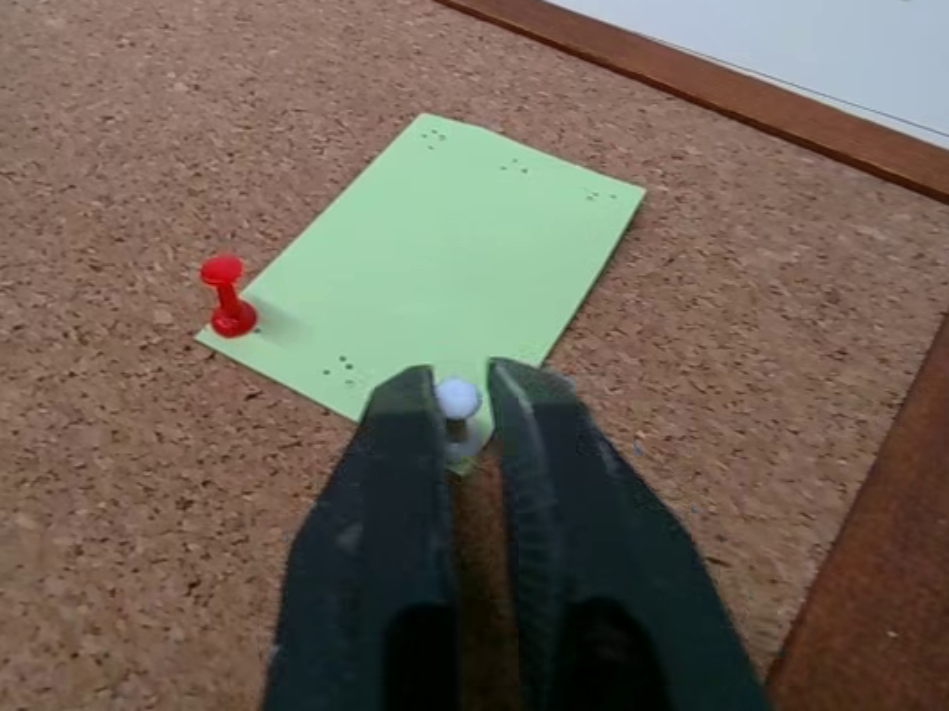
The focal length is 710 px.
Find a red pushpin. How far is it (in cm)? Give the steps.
Location: (225, 294)
Opposite edges: (217, 254), (238, 336)
Apparent size = √((238 − 217)² + (336 − 254)²) = 85 px
True size ≈ 1.4 cm
Distance from the camera = focal length × true size ÷ apparent size = 710 × 1.4 ÷ 85 = 11.7 cm
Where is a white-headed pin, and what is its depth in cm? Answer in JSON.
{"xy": [456, 398], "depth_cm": 9.2}
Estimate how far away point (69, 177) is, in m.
0.146
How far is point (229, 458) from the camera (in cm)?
10.3
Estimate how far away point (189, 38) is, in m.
0.187
